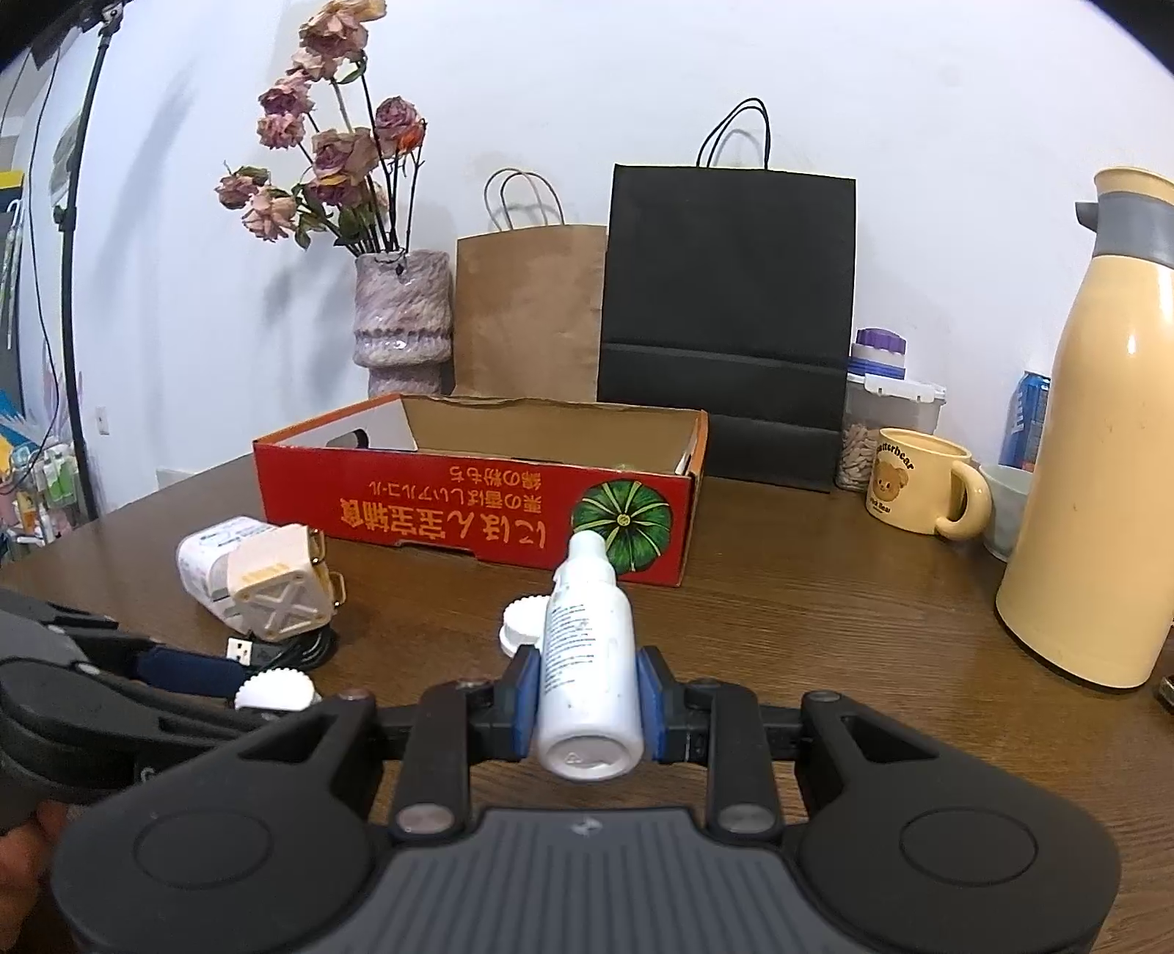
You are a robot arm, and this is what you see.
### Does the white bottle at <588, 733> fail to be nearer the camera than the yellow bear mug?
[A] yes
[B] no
B

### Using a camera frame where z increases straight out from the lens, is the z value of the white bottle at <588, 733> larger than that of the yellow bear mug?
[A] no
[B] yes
A

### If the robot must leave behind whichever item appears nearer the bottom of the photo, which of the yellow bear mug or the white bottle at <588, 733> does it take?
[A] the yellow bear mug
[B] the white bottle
A

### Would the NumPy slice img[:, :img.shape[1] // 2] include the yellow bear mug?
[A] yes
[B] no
B

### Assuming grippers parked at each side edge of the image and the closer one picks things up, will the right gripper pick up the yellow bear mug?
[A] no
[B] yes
B

